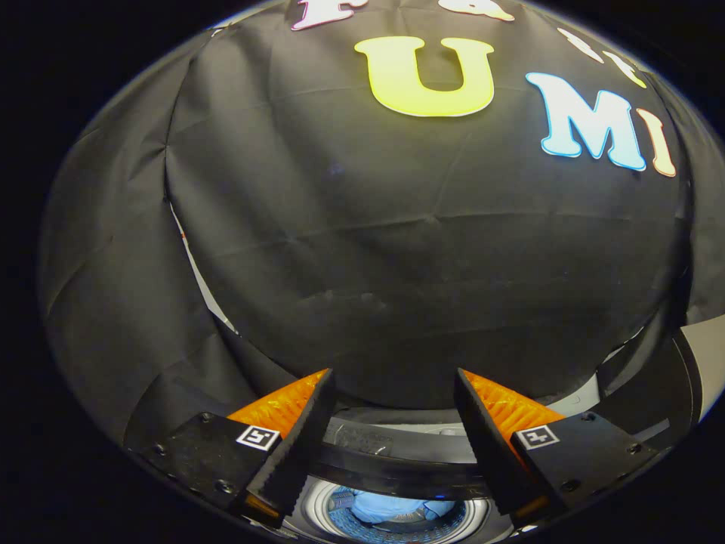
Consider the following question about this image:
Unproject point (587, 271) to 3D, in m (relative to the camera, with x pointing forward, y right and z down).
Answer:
(0.501, 0.651, -0.011)

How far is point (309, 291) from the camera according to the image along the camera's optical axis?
2.061 ft

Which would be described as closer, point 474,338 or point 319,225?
point 319,225

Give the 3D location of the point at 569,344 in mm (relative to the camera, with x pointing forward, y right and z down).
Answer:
(633, 744, 305)

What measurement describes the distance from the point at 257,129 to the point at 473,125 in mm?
477

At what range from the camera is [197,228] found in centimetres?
49.5

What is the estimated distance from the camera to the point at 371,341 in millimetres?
712

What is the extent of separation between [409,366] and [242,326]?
1.812 feet

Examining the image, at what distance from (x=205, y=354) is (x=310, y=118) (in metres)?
0.695

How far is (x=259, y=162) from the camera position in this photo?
1.535ft

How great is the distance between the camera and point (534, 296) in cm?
58.8

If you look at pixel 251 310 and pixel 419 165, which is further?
pixel 251 310

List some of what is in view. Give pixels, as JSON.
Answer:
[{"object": "washing machine", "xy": [393, 461]}]

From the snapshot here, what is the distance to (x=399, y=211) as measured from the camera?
21.27 inches

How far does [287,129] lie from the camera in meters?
0.442

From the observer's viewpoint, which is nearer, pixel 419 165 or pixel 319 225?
pixel 419 165

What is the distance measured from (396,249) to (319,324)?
0.319m

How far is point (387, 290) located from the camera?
2.092ft
